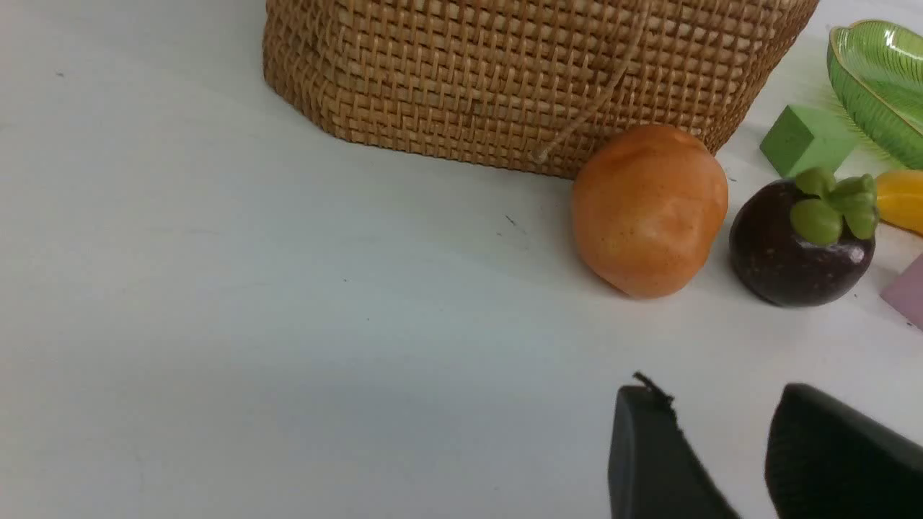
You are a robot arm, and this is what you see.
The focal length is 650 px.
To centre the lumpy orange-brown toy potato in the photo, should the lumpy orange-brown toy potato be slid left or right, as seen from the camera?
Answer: Left.
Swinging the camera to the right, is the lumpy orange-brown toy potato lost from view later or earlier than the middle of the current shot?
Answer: Later.
